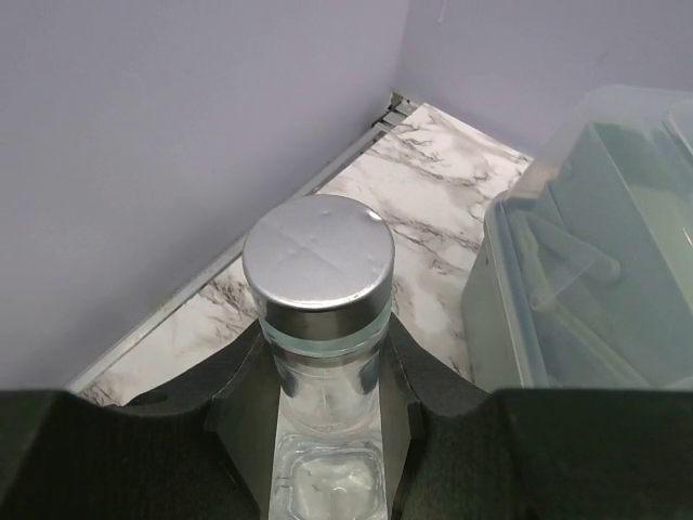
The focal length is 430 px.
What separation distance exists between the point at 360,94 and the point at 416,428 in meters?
0.479

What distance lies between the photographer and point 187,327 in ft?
1.113

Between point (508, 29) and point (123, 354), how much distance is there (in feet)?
1.567

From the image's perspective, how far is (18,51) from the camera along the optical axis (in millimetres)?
190

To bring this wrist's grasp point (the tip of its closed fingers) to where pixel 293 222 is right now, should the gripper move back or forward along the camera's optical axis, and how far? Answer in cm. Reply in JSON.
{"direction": "back", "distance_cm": 5.1}

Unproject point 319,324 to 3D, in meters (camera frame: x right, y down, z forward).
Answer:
(-0.006, 0.012, 0.090)

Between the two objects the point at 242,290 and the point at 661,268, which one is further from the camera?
the point at 242,290

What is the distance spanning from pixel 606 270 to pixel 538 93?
0.346 metres

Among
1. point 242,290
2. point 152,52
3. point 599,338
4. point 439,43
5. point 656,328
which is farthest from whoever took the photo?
point 439,43

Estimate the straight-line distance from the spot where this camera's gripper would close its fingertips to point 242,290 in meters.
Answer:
0.230

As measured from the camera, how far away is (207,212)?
14.30 inches

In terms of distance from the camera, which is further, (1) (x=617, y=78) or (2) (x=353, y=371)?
(1) (x=617, y=78)

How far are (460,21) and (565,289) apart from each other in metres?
0.374

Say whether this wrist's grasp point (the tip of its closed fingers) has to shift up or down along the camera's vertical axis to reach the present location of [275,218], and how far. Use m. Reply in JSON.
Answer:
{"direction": "up", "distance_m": 0.030}

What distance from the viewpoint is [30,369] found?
290 mm

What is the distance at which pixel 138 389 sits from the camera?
309mm

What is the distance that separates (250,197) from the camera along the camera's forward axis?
1.343 feet

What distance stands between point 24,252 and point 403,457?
0.867 ft

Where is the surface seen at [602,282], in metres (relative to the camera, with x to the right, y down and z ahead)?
(0.115, 0.008, 0.192)

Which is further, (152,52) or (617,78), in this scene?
(617,78)

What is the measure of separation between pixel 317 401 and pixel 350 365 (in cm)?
2.4

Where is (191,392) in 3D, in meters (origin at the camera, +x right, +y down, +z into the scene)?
(-0.029, 0.023, 0.077)

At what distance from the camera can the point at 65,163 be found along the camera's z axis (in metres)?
0.235

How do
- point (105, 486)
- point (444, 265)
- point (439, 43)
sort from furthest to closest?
1. point (439, 43)
2. point (444, 265)
3. point (105, 486)

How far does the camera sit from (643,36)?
0.378 metres

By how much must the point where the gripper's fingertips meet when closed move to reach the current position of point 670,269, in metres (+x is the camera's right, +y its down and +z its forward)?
(0.129, -0.017, 0.011)

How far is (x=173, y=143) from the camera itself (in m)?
0.293
